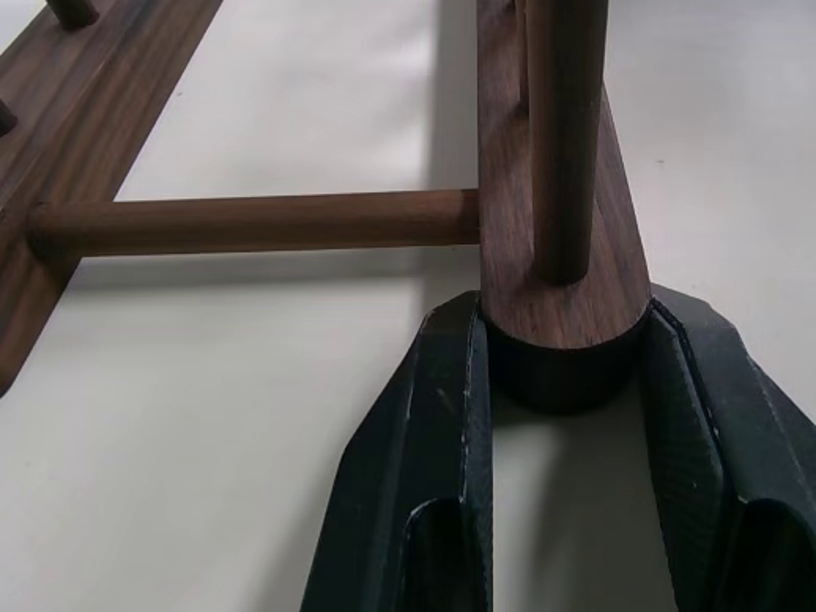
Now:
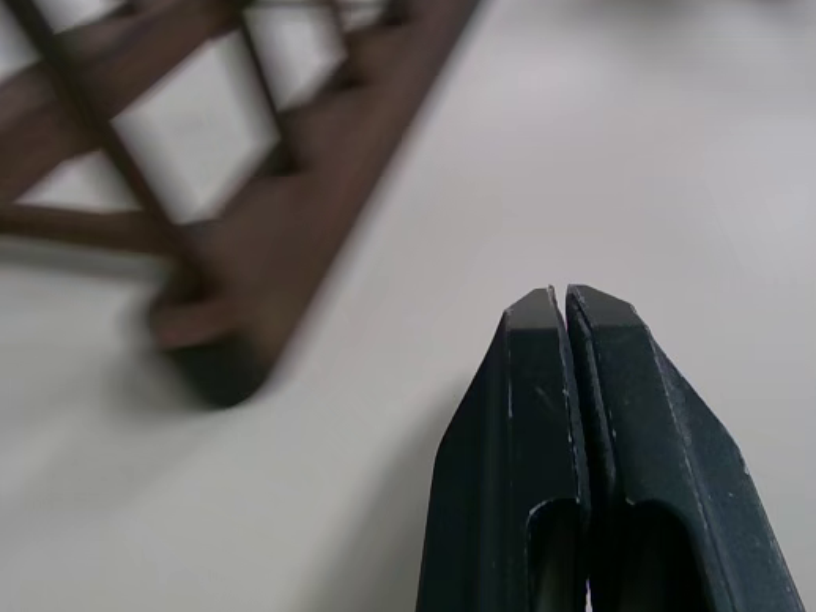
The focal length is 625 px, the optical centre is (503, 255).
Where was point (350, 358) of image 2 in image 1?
hidden
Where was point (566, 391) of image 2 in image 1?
on the gripper
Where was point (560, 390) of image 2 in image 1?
on the gripper
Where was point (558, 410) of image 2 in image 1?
on the gripper
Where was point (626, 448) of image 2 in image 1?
on the gripper
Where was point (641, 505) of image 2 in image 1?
on the gripper
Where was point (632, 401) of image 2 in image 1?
on the gripper
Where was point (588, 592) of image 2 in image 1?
on the gripper
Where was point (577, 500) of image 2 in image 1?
on the gripper
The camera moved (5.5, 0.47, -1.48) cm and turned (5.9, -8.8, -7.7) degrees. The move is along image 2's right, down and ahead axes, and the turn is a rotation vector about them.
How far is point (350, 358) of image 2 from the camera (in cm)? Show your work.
Same point in image 1: hidden, so can't triangulate
Depth by eye ~ 11.0 cm
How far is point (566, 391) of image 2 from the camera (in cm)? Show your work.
Same point in image 1: it moves with the camera, so can't triangulate
Depth by eye ~ 6.7 cm
